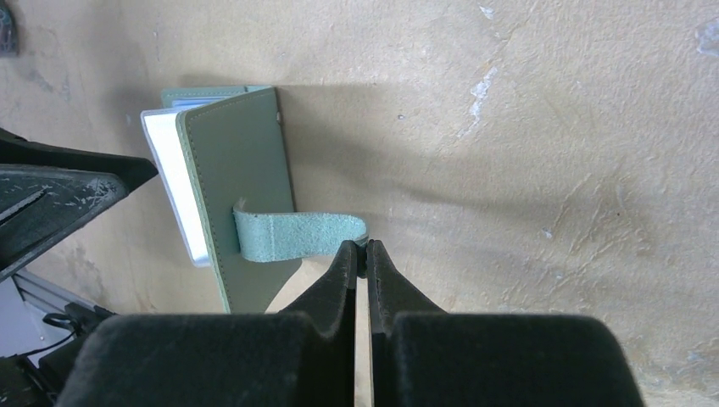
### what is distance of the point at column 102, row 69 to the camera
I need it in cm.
Approx. 27 cm

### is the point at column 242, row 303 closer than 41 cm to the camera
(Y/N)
Y

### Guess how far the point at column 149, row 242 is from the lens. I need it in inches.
Approx. 13 in

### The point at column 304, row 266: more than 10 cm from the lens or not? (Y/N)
Y

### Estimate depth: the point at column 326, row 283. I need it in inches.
Approx. 4 in

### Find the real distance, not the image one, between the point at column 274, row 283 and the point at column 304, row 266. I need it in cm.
Approx. 4 cm

